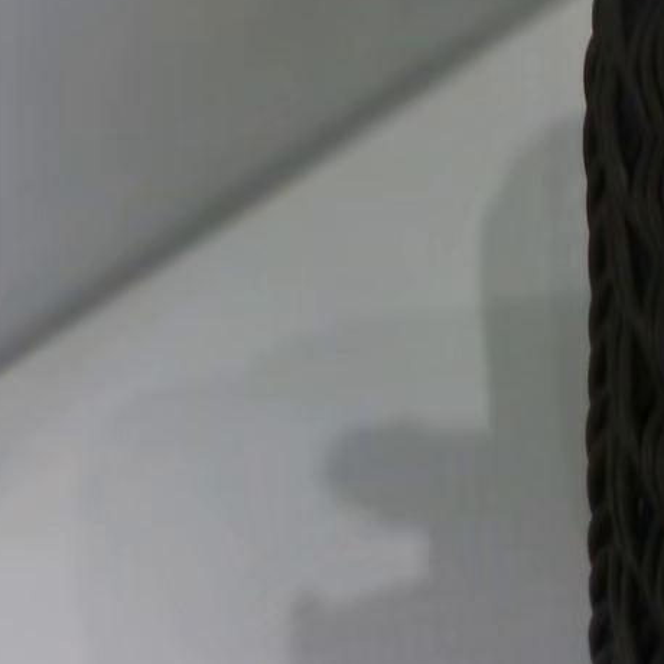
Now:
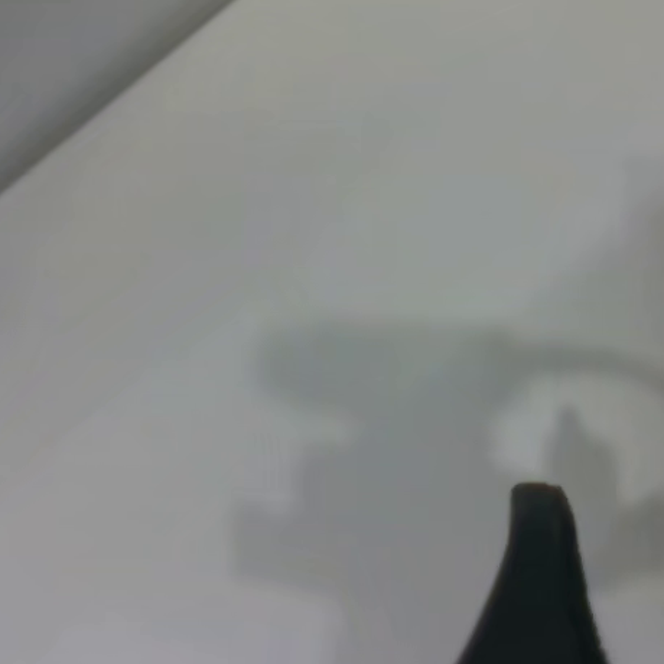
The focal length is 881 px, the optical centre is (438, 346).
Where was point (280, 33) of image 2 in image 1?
[311, 207]
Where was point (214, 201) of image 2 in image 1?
[218, 366]
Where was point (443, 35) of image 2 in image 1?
[475, 226]
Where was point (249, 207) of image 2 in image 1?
[252, 376]
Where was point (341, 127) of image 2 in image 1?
[358, 306]
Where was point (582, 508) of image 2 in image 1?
out of view
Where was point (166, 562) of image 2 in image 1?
out of view
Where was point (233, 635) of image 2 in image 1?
out of view
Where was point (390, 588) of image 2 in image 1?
out of view
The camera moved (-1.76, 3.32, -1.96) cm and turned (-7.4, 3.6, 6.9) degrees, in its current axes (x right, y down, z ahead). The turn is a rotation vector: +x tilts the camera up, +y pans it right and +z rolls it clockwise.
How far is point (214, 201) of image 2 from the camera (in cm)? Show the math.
In image 1: (218, 366)
Lens distortion: small
With the camera's turn undone = (218, 366) rotated by (7.4, -3.6, -6.9) degrees = (155, 282)
Shift in y = 282 - 201 = 81 px
Pixels from centre = 282 - 346 = -64 px
Depth = (focal length * move down - pixels from centre * move ahead) / shift = (881 * 3.32 - (-64) * (-1.96)) / 81 = (2924.92 - 125.44) / 81 = 2799.48 / 81 = 34.6 cm
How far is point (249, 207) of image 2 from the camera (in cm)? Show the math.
In image 1: (252, 376)
Lens distortion: small
With the camera's turn undone = (252, 376) rotated by (7.4, -3.6, -6.9) degrees = (191, 288)
Shift in y = 288 - 207 = 81 px
Pixels from centre = 288 - 346 = -58 px
Depth = (focal length * move down - pixels from centre * move ahead) / shift = (881 * 3.32 - (-58) * (-1.96)) / 81 = (2924.92 - 113.68) / 81 = 2811.24 / 81 = 34.7 cm
